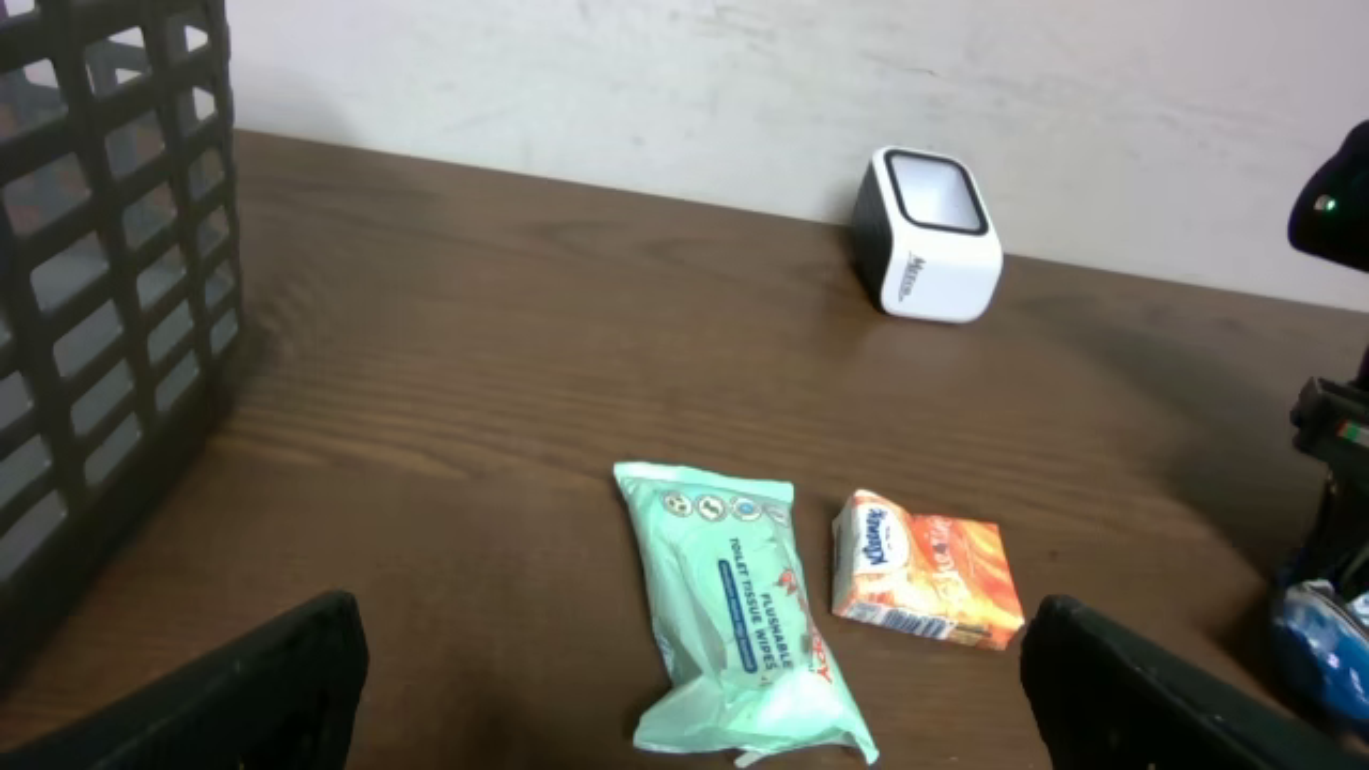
Prompt: Work out whether the wipes packet at column 758, row 698 or the small orange-white packet at column 920, row 576 is the more distant one. Answer in JSON.
Response: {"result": "small orange-white packet"}

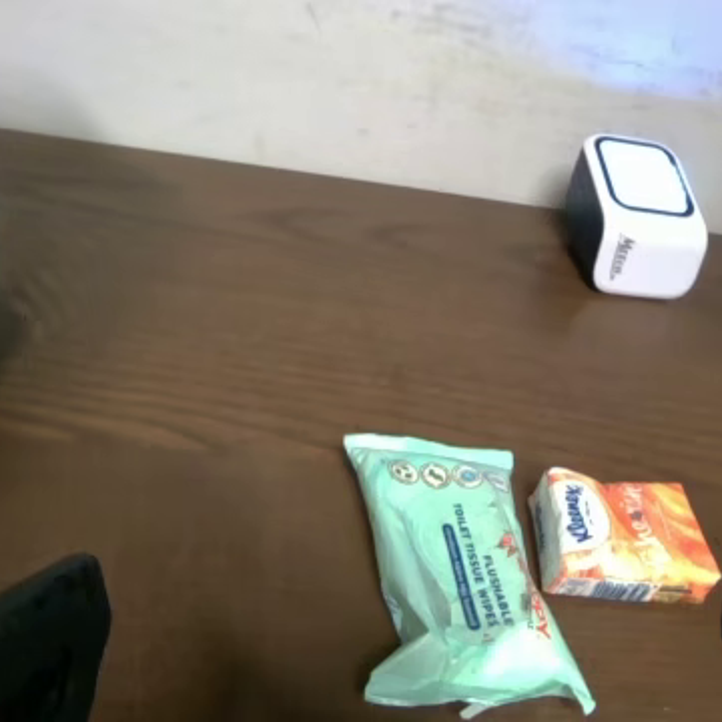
Prompt: Work out whether the wipes packet at column 484, row 654 or the small orange-white packet at column 622, row 548 is the more distant one. Answer in JSON.
Response: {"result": "small orange-white packet"}

